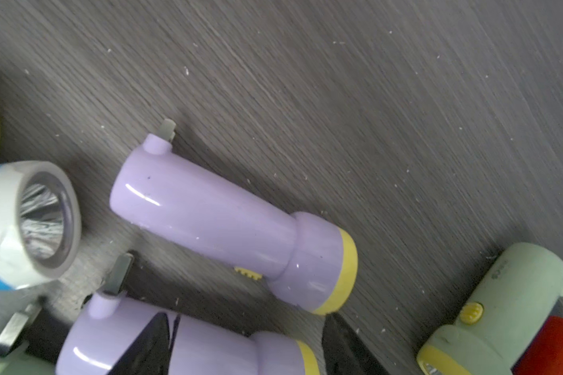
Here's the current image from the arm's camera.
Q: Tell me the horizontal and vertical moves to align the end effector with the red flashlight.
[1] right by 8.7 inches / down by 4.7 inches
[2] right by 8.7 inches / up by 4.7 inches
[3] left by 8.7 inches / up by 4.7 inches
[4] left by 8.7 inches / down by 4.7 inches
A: 1
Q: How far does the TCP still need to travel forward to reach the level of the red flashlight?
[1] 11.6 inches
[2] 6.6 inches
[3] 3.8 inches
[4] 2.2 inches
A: 4
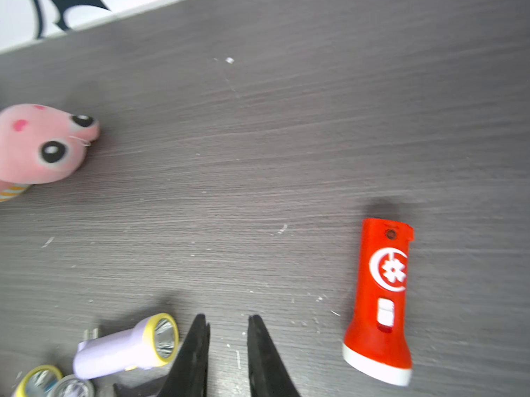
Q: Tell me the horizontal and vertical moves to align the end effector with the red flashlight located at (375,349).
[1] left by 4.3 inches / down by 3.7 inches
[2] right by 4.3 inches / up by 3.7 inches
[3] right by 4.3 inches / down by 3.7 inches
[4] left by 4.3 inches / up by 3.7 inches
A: 3
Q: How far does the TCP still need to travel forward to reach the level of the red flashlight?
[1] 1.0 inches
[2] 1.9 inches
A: 2
